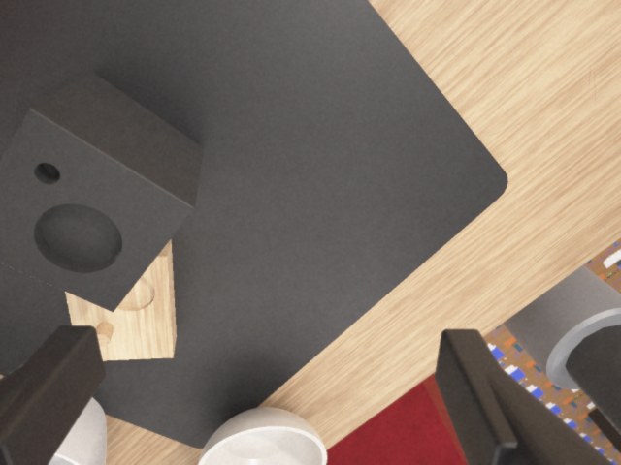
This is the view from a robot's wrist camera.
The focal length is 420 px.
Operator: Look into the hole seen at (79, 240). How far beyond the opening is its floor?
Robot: 0.7 cm
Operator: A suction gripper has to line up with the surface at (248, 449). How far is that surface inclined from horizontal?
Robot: 0°
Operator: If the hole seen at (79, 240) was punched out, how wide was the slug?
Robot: 3.0 cm
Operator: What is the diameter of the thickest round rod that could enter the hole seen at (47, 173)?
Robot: 0.8 cm
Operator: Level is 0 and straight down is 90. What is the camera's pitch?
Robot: 59°
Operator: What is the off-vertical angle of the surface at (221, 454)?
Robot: 43°
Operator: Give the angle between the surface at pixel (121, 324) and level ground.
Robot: 0°
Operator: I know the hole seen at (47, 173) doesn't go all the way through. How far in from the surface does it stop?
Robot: 0.8 cm
